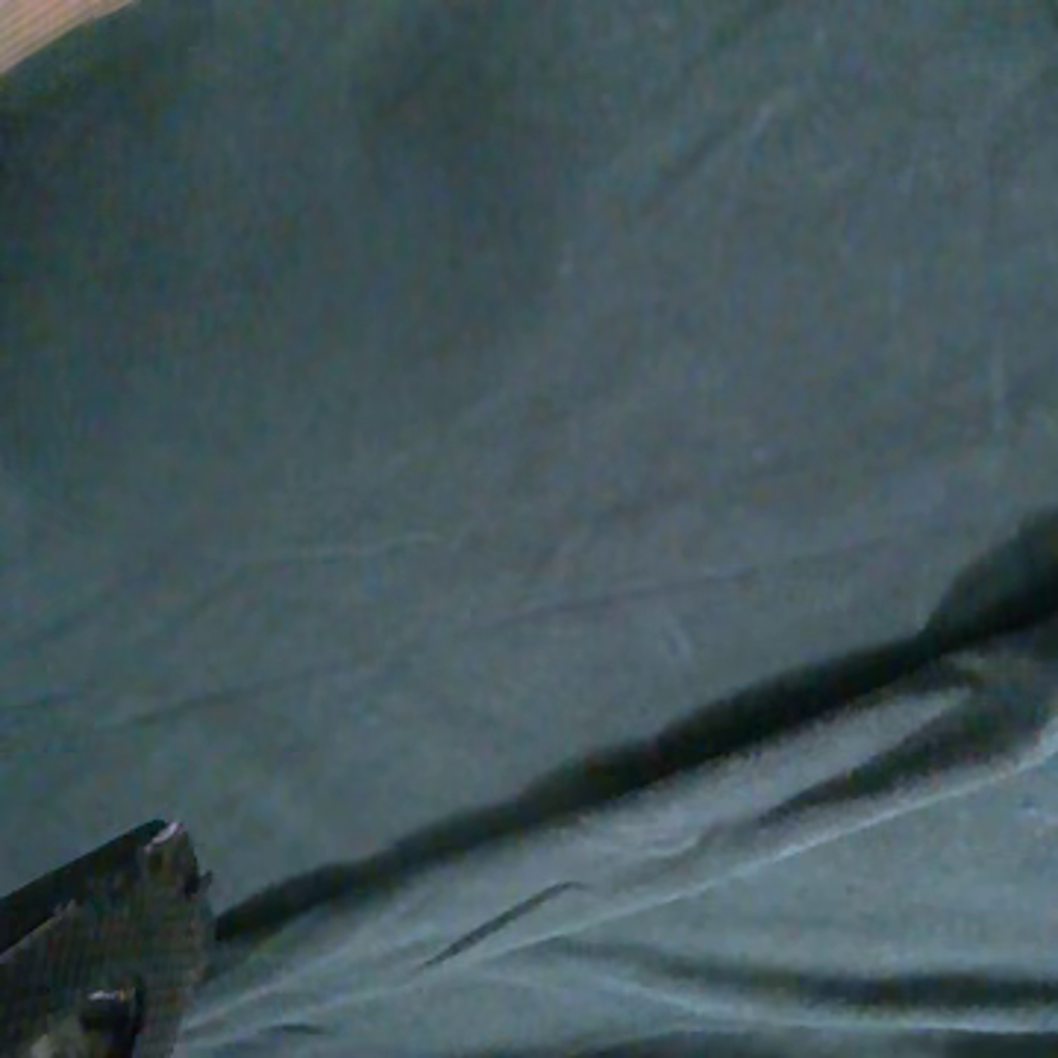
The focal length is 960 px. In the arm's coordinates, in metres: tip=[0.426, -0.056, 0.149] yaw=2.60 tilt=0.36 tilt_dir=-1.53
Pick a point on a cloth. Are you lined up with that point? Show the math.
Cloth: pixel (530, 454)
Spot straight below the gripper: (779, 584)
Gap right in the image ≈ -0.068 m
Gap up in the image ≈ 0.033 m
Image right, in the arm's axes = (cos(yaw), sin(yaw)) = (cos(2.60), sin(2.60)) = (-0.857, 0.516)
Image up, in the arm's axes = (-sin(yaw), cos(yaw)) = (-0.516, -0.857)
Move = gap right · image right + gap up · image up = -0.068 · (-0.857, 0.516) + 0.033 · (-0.516, -0.857) = (0.041, -0.063) m
Goal = tip + move = (0.426, -0.056) + (0.041, -0.063) = (0.467, -0.119) m
Distance to move = √(0.041² + (-0.063)²) = 0.075 m
Lined up (within 0.02 m)? 0.075 ≥ 0.02, so no
